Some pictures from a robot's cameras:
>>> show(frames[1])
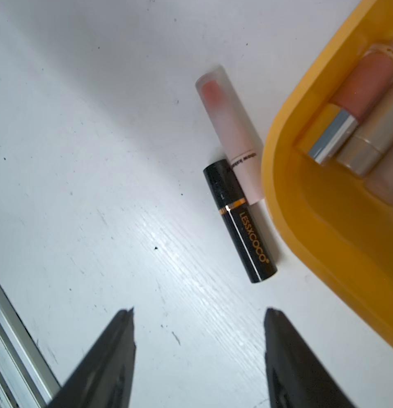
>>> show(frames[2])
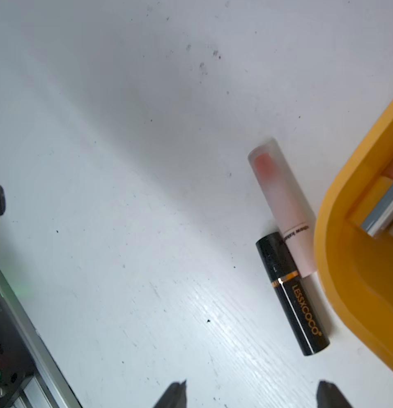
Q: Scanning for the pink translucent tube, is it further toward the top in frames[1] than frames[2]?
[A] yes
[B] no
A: [A]
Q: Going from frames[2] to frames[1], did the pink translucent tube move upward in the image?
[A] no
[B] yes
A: [B]
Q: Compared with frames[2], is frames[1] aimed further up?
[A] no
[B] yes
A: [A]
